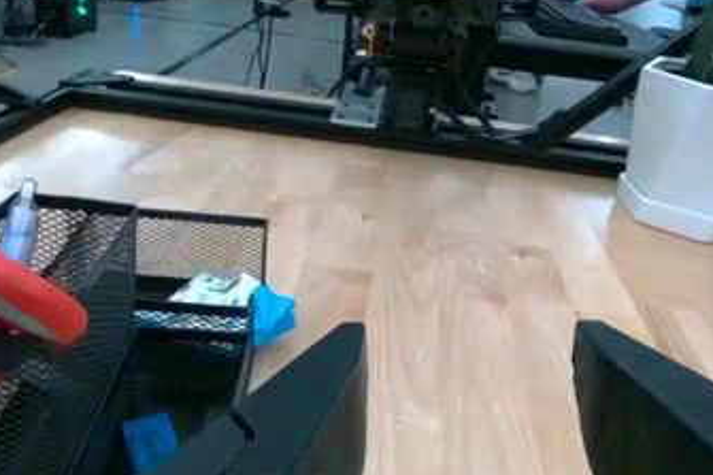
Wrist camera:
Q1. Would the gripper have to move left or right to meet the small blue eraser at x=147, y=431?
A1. left

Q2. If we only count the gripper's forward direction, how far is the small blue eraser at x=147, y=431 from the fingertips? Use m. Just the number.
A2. 0.154

